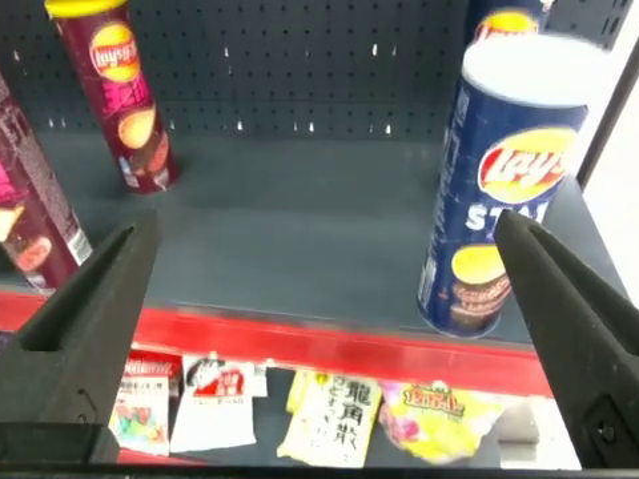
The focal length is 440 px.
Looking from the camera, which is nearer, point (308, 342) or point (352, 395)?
point (308, 342)

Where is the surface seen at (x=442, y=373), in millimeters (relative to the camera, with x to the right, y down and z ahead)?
(95, 105, 354)

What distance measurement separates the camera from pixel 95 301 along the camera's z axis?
3.39 inches

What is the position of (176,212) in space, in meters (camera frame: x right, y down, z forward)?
(-0.158, -0.029, 0.477)

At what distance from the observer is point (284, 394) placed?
0.738m

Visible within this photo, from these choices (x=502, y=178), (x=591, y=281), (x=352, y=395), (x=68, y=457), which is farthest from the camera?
(x=352, y=395)

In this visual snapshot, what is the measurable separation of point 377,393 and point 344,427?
0.078m

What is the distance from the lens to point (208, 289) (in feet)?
1.279

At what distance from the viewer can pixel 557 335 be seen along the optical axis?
9.8 centimetres

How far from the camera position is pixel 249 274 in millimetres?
401

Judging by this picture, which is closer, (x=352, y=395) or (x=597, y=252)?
(x=597, y=252)

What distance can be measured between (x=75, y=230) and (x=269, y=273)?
0.176 metres

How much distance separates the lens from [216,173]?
0.529 metres

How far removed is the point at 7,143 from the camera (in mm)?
298

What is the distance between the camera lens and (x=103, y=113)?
0.430m

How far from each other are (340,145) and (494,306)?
0.311 meters

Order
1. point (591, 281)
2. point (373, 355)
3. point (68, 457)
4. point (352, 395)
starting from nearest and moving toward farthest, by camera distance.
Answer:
point (68, 457), point (591, 281), point (373, 355), point (352, 395)

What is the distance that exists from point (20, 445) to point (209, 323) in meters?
0.314

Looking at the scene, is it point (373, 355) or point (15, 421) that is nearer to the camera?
point (15, 421)

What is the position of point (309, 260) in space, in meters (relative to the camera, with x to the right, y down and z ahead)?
(-0.011, 0.020, 0.411)

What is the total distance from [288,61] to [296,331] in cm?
32.5

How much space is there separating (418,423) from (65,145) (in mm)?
630

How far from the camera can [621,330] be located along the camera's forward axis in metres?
0.089
